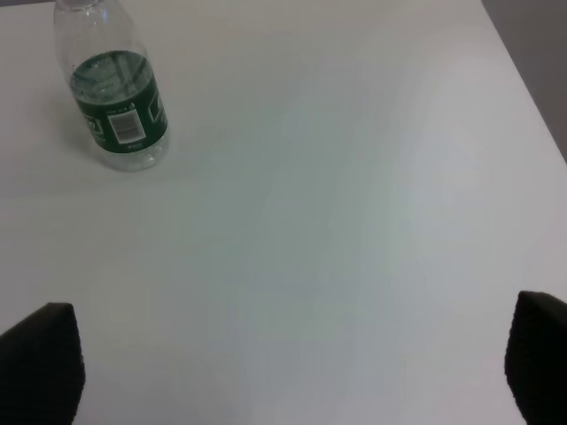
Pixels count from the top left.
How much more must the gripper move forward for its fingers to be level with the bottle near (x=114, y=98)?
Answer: 27.8 centimetres
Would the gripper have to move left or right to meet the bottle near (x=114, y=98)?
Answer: left
